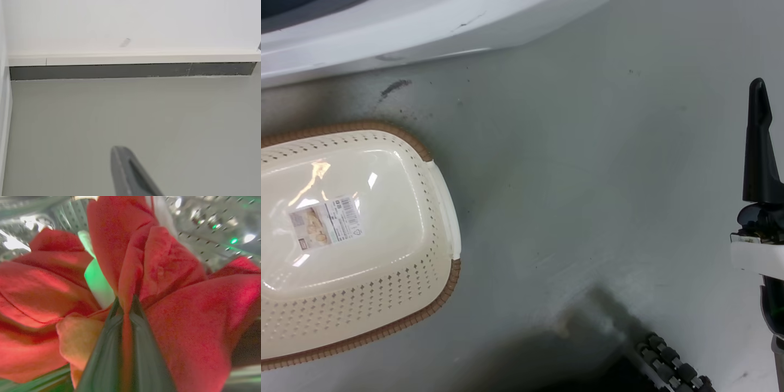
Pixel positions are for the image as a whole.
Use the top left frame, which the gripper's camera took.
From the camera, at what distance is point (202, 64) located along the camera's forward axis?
936 millimetres

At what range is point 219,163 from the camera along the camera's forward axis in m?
0.692

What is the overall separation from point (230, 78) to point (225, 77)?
0.013 meters

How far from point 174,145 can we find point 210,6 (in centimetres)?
36.4

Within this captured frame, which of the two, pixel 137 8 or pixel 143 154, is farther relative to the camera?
pixel 137 8

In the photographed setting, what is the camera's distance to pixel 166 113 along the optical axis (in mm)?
807

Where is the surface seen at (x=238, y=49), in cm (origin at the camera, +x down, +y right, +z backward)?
(-12.6, 27.7, -94.4)

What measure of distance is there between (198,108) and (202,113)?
0.017 metres

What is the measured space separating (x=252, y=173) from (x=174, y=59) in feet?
1.169

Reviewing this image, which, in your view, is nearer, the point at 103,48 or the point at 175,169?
the point at 175,169

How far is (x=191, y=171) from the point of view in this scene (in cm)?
66.0

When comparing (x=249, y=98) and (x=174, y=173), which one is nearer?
(x=174, y=173)

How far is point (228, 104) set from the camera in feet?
2.860

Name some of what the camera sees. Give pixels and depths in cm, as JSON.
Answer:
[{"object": "dark skirting", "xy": [133, 69], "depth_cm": 89.7}]

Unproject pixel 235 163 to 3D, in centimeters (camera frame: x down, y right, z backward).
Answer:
(13.8, 21.3, -70.0)

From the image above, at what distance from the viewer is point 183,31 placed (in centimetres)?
87.0

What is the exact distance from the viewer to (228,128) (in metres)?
0.795

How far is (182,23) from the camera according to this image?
858 mm
